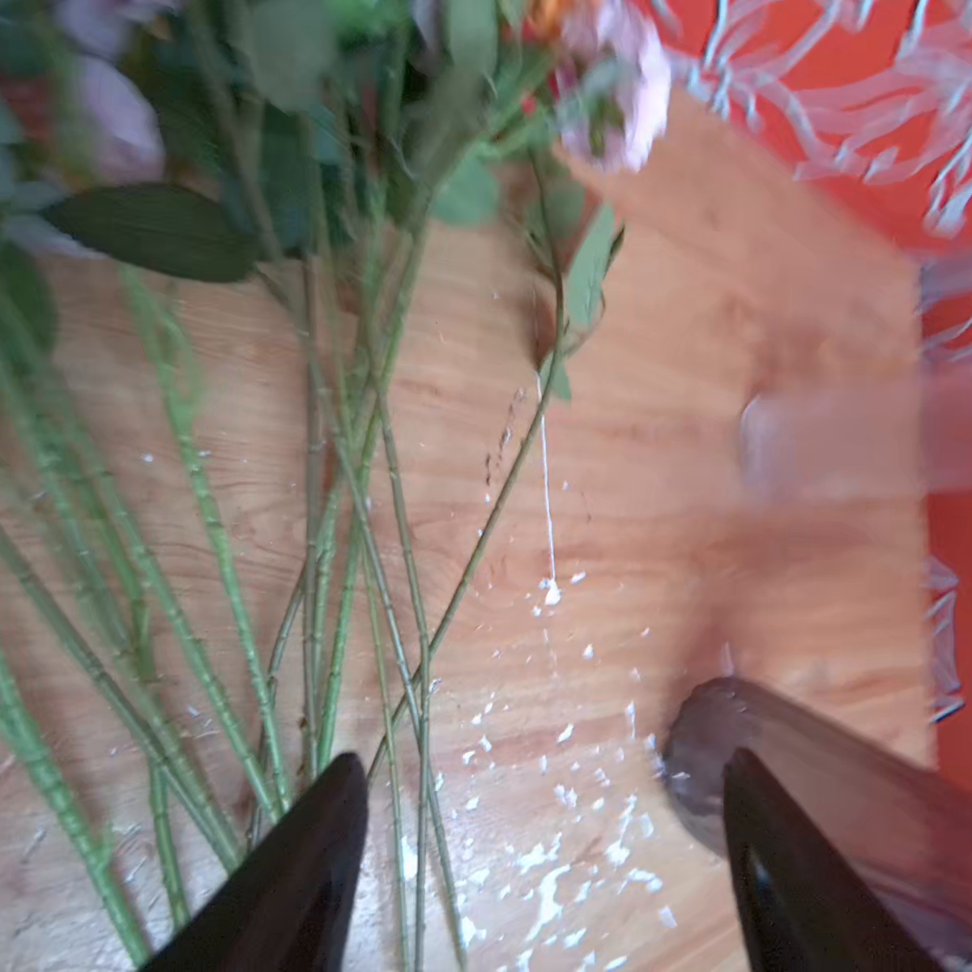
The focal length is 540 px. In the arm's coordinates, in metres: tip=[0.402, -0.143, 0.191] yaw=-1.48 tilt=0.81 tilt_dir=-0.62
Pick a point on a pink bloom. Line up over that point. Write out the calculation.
Pink bloom: at (628, 38)
Where the gripper would land: (306, 632)
Gap right in the picture ~ 0.116 m
Gap up in the picture ~ 0.265 m
Picture right, in the arm's axes = (cos(yaw), sin(yaw)) = (cos(-1.48), sin(-1.48)) = (0.091, -0.996)
Picture up, in the arm's axes = (-sin(yaw), cos(yaw)) = (0.996, 0.091)
Move = gap right * picture right + gap up * picture up = 0.116 * (0.091, -0.996) + 0.265 * (0.996, 0.091) = (0.274, -0.091) m
New position = tip + move = (0.402, -0.143) + (0.274, -0.091) = (0.676, -0.234) m
Length of the move = sqrt(0.274**2 + (-0.091)**2) = 0.289 m
Lined up already (within 0.02 m)? 0.289 >= 0.02, so no
